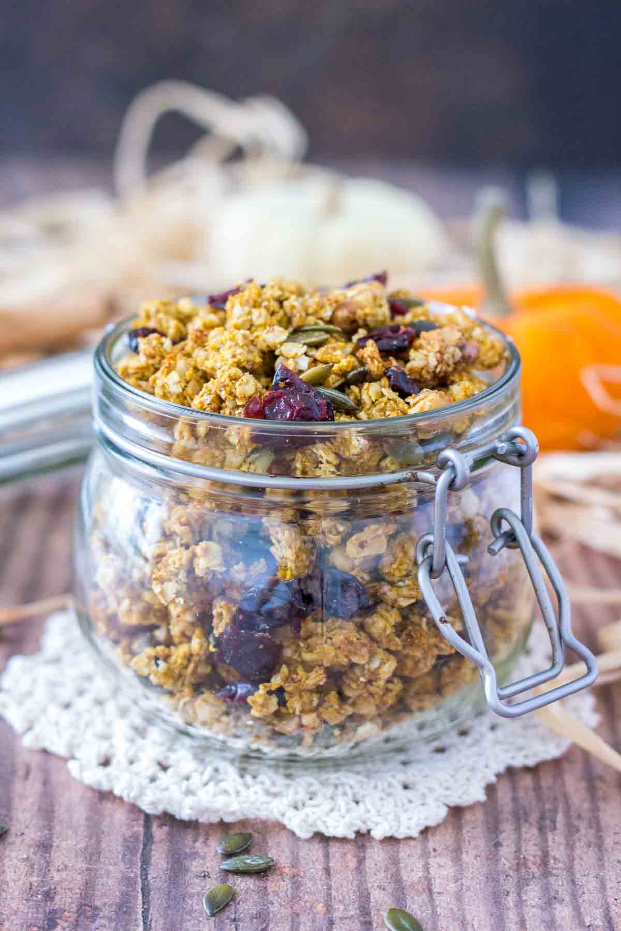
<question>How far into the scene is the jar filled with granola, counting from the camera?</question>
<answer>Depth: 321 millimetres.</answer>
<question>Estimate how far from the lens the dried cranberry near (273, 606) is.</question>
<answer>About 319 millimetres from the camera.</answer>
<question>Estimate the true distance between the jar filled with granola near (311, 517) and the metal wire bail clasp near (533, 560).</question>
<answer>Around 50 millimetres.</answer>
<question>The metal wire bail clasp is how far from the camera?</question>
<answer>The depth is 325 millimetres.</answer>
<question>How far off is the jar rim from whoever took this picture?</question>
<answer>That's 311 millimetres.</answer>
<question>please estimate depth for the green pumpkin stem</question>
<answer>Around 533 millimetres.</answer>
